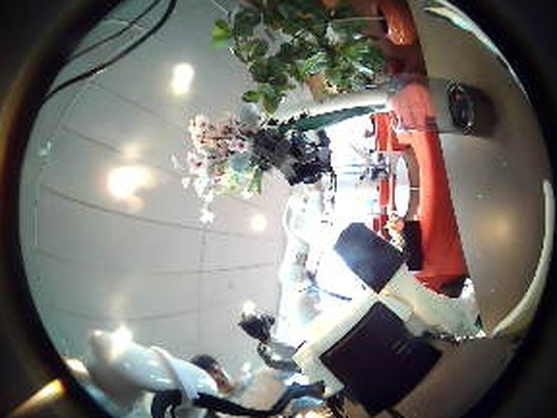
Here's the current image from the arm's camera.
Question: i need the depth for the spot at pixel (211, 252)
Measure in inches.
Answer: Looks like 81.4 in.

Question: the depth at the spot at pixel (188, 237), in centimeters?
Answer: The camera is 176.8 cm from the spot at pixel (188, 237).

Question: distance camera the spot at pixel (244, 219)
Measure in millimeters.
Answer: It's about 2727 mm away.

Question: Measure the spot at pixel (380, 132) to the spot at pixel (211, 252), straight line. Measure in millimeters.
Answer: I get 3982 mm.

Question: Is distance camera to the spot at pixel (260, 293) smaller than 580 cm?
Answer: yes

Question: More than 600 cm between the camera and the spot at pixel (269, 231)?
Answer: no

